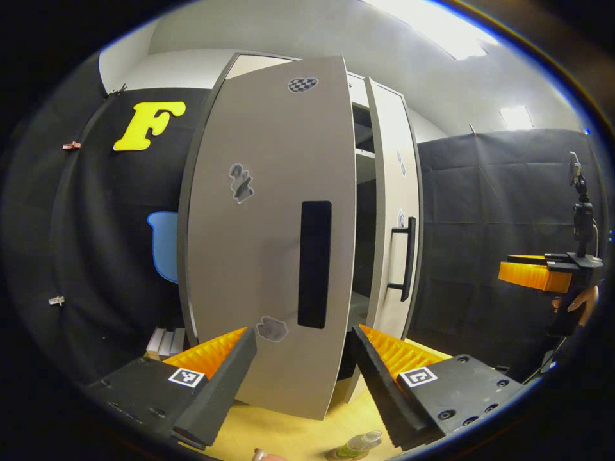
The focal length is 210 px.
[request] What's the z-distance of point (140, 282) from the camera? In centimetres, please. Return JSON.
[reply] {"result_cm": 59.6}
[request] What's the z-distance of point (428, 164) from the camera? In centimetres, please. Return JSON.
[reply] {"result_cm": 112.5}
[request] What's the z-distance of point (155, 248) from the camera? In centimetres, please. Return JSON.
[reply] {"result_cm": 64.8}
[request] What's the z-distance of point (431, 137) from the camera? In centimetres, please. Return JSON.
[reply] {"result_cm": 200.3}
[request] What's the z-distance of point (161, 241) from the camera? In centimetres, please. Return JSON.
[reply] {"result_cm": 66.2}
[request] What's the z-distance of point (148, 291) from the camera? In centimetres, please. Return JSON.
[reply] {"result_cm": 61.6}
